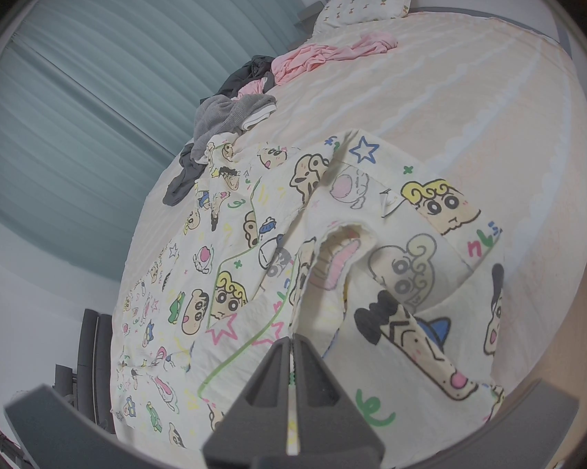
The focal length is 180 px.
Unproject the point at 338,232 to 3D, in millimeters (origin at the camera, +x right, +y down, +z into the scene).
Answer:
(27, -1, 103)

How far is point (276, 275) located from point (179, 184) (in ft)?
1.300

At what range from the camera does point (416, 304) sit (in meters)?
0.081

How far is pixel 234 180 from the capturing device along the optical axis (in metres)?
0.239

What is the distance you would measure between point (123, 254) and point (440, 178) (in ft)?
7.694

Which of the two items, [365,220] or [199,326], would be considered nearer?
[365,220]

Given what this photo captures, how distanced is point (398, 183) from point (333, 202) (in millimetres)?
49

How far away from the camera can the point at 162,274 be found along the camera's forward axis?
0.894ft

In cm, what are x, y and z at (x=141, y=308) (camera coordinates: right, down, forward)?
(-32.3, 15.3, 28.4)

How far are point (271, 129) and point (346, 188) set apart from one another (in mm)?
218

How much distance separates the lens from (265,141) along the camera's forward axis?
27.8 cm

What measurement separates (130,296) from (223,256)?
16.35 inches

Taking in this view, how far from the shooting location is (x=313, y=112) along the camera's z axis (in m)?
0.238

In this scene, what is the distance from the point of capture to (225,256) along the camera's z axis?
6.67 inches

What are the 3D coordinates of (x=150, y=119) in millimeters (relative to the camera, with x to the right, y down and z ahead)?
(-1033, -867, 946)

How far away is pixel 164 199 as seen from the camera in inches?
17.93

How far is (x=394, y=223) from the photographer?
105mm

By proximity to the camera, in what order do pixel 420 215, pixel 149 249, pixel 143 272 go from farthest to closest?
pixel 149 249, pixel 143 272, pixel 420 215

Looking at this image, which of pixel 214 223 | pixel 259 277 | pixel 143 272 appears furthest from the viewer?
pixel 143 272

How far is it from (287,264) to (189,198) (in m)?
0.353

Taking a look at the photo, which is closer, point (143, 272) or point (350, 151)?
point (350, 151)

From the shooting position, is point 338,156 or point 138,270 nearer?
point 338,156

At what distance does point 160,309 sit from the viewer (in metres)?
0.221
